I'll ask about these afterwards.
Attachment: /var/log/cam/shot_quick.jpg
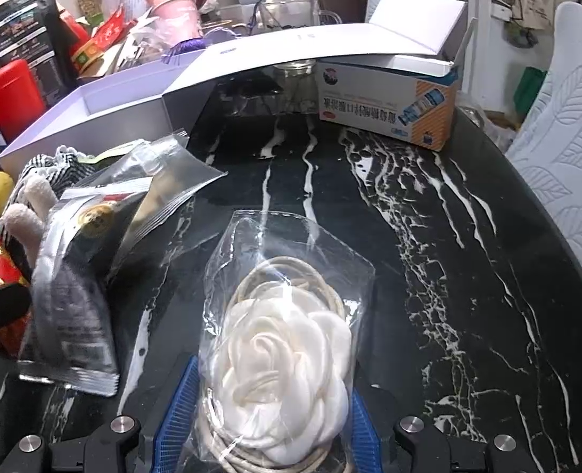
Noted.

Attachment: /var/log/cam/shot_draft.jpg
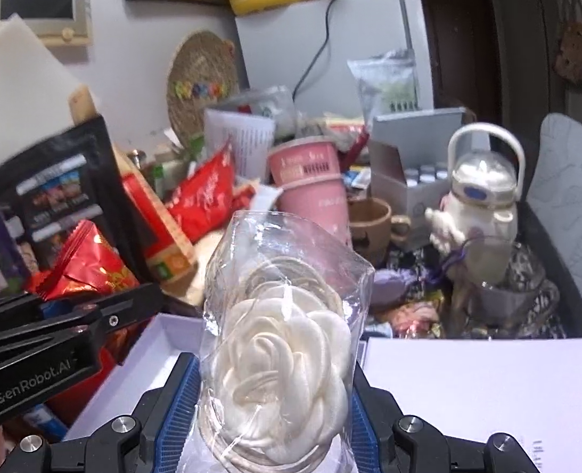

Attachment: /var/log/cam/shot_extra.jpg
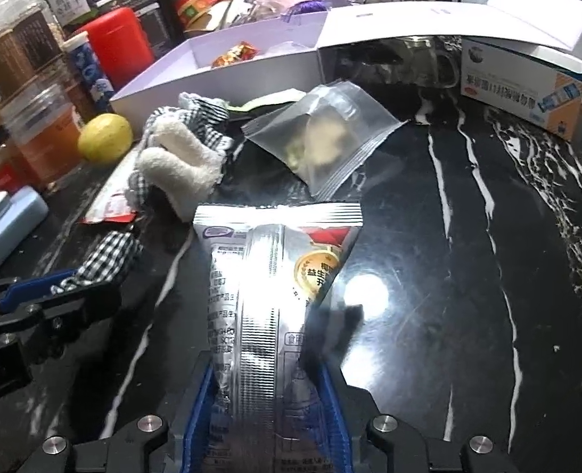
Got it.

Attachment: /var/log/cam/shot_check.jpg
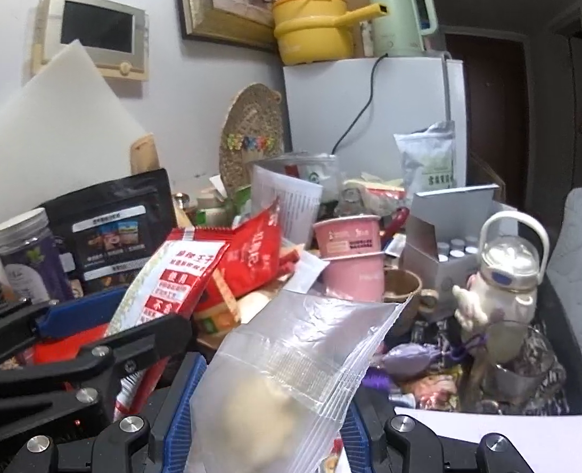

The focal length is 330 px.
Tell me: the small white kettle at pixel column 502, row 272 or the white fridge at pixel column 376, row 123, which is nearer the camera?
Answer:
small white kettle
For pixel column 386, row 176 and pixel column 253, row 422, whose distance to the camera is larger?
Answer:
pixel column 386, row 176
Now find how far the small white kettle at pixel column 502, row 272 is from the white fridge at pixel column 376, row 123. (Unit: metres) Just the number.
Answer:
0.631
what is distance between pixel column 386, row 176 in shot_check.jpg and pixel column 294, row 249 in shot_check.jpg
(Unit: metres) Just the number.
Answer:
0.556
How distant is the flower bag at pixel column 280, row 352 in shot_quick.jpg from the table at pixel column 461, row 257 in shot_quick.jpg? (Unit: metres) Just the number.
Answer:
0.123
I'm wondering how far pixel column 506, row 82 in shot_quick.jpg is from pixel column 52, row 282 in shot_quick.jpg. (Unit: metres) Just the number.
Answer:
2.314
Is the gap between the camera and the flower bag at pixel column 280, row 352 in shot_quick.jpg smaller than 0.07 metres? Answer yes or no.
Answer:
no
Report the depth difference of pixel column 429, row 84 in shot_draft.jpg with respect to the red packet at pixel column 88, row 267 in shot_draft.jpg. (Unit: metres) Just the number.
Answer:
0.580
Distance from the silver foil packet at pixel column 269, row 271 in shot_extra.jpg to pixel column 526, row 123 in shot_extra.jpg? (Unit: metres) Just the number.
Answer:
0.276
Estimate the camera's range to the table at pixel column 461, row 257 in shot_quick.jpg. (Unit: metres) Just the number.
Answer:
0.167
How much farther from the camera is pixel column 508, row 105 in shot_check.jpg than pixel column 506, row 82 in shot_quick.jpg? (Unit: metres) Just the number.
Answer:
1.204
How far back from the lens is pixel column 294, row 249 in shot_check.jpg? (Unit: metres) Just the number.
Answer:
0.435
